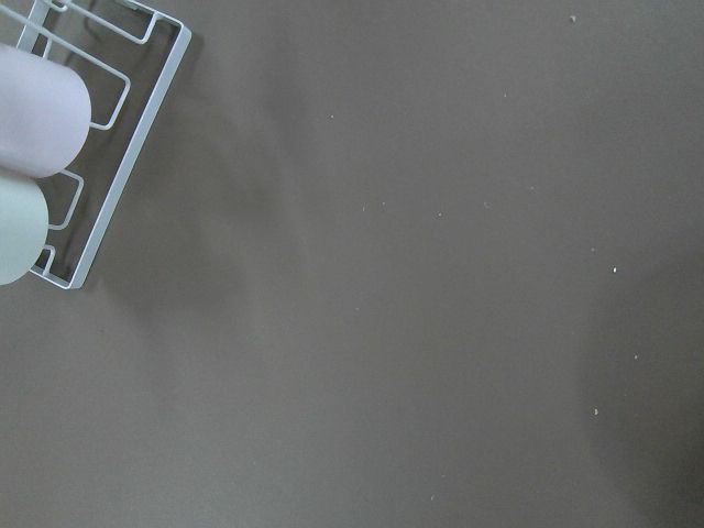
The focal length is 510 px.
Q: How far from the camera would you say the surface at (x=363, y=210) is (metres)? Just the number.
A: 0.375
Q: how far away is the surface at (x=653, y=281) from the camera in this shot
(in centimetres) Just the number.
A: 34.5
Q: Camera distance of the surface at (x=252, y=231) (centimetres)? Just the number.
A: 38.7
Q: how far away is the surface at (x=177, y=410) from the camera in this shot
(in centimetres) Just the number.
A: 39.5
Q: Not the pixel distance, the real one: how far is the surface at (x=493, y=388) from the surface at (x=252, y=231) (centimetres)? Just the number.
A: 21.0
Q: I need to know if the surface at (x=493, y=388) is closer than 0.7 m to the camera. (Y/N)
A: Y.
